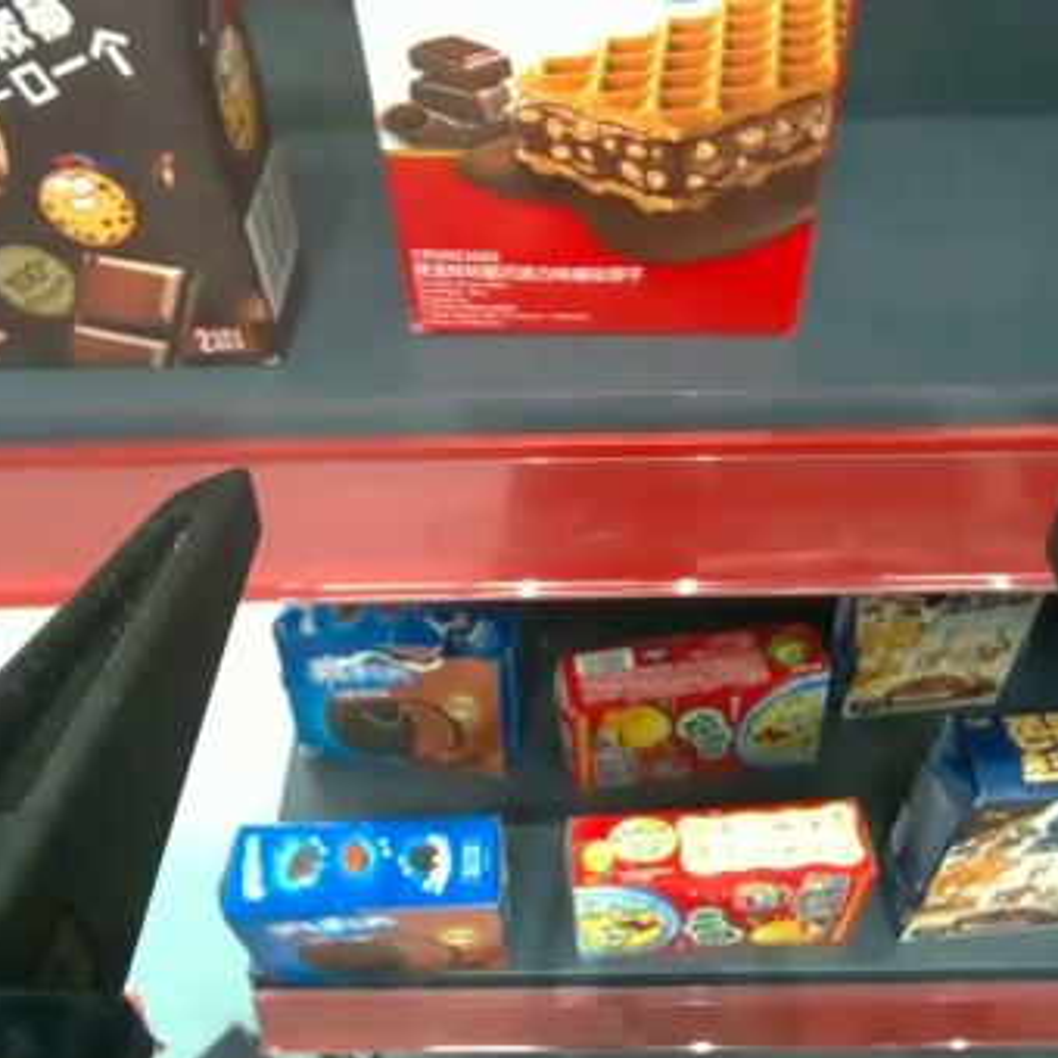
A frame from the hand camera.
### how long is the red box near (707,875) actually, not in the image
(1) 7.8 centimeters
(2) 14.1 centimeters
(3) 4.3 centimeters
2

